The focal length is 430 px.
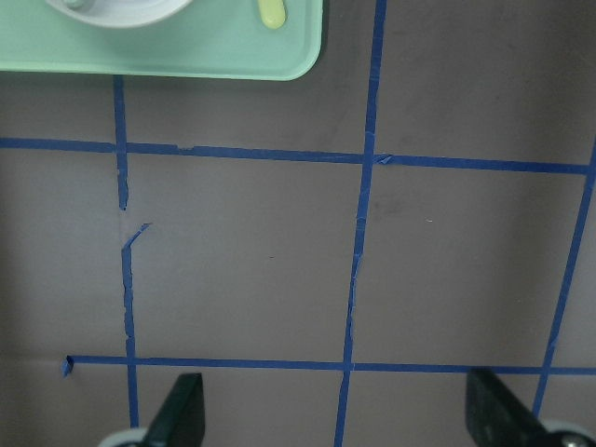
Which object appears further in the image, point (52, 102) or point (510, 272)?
point (510, 272)

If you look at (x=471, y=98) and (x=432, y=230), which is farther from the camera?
(x=432, y=230)

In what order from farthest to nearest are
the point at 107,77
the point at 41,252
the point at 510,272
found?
the point at 510,272 → the point at 41,252 → the point at 107,77

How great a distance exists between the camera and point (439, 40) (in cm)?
40.8

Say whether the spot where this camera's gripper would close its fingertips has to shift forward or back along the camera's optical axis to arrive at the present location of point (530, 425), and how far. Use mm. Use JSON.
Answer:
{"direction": "back", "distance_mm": 50}

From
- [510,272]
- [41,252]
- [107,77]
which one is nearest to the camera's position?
[107,77]

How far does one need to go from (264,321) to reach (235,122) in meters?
0.217

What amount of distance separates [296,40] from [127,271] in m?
0.290

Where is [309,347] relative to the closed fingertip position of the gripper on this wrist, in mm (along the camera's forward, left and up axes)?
(332, 0, -82)

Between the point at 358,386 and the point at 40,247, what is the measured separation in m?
0.383

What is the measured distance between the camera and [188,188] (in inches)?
17.18

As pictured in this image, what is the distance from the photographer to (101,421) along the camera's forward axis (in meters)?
0.507

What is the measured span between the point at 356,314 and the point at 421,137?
0.666ft

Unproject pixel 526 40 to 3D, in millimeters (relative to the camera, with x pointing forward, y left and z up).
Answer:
(412, -217, 177)

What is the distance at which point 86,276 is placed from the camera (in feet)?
1.499

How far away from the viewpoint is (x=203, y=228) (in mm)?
449

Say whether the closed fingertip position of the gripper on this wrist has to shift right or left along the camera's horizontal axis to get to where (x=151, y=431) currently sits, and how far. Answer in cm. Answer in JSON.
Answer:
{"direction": "left", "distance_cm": 5.0}

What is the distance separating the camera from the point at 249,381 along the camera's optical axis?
1.643 feet

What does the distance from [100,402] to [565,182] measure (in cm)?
57.1

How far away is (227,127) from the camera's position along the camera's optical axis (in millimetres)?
422

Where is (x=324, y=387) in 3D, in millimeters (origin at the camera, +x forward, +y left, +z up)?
(508, -30, -192)

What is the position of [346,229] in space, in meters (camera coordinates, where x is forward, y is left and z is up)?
(0.456, -0.050, -0.005)

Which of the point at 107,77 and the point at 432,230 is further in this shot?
the point at 432,230

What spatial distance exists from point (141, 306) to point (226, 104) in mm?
235

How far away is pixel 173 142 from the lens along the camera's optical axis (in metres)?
0.424

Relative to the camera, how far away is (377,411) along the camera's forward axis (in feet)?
1.707

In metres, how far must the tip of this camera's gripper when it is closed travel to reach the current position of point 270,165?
0.301
